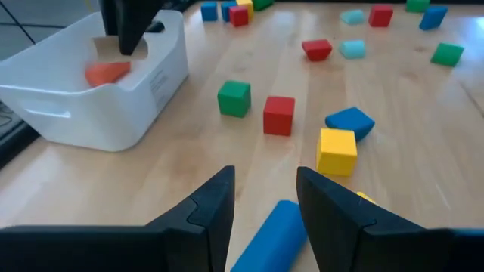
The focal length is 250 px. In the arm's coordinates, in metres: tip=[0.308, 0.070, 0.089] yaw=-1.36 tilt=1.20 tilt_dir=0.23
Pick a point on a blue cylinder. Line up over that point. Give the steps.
Blue cylinder: pixel (272, 234)
Spot straight below the gripper: (266, 247)
Offset right in the picture: about 0.005 m
Offset up in the picture: about 0.009 m
Picture right, in the arm's axes = (cos(yaw), sin(yaw)) = (cos(-1.36), sin(-1.36)) = (0.209, -0.978)
Picture up, in the arm's axes = (-sin(yaw), cos(yaw)) = (0.978, 0.209)
Move = offset right * picture right + offset up * picture up = 0.005 * (0.209, -0.978) + 0.009 * (0.978, 0.209) = (0.010, -0.003) m
Target = tip + move = (0.308, 0.070) + (0.010, -0.003) = (0.318, 0.067) m
Distance to move = sqrt(0.010^2 + (-0.003)^2) = 0.010 m
Lined up before the move (within 0.02 m)? 0.010 < 0.02, so yes
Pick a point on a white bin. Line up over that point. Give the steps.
White bin: pixel (155, 78)
Spot straight below the gripper: (266, 247)
Offset right in the picture: about -0.112 m
Offset up in the picture: about 0.183 m
Picture right, in the arm's axes = (cos(yaw), sin(yaw)) = (cos(-1.36), sin(-1.36)) = (0.209, -0.978)
Picture up, in the arm's axes = (-sin(yaw), cos(yaw)) = (0.978, 0.209)
Move = offset right * picture right + offset up * picture up = -0.112 * (0.209, -0.978) + 0.183 * (0.978, 0.209) = (0.156, 0.148) m
Target = tip + move = (0.308, 0.070) + (0.156, 0.148) = (0.464, 0.218) m
Distance to move = sqrt(0.156^2 + 0.148^2) = 0.215 m
Lined up before the move (within 0.02 m)? 0.215 >= 0.02, so no
